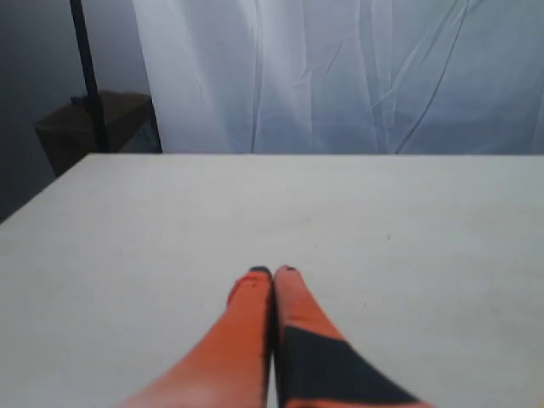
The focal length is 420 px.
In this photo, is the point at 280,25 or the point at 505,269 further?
the point at 280,25

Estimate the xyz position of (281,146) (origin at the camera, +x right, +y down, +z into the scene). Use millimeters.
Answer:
(23, -77, 836)

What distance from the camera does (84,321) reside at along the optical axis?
0.39 m

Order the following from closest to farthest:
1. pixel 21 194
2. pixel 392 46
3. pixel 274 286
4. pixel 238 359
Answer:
pixel 238 359
pixel 274 286
pixel 392 46
pixel 21 194

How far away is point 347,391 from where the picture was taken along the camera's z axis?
6.3 centimetres

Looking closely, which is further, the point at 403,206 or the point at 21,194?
the point at 21,194

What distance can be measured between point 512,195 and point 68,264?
55.1 centimetres

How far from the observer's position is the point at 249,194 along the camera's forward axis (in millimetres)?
588

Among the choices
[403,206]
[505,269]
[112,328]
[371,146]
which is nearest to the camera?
[112,328]

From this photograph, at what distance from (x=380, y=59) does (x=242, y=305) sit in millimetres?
727

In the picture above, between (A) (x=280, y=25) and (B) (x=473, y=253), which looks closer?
(B) (x=473, y=253)

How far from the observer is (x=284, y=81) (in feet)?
2.56

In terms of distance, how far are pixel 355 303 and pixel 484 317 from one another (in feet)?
0.36

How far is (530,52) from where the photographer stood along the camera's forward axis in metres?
0.70

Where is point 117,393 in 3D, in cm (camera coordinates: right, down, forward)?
(-11.6, 15.9, 32.1)

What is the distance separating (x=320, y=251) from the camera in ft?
1.52

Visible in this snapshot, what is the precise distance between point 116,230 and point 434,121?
585 mm

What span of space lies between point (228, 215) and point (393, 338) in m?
0.26

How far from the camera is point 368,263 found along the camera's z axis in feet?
1.45

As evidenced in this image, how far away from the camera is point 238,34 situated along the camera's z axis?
74.9 centimetres

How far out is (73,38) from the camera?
91.8 cm

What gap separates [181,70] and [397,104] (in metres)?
0.41

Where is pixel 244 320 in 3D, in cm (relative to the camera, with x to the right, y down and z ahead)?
(-0.5, 2.7, 8.5)
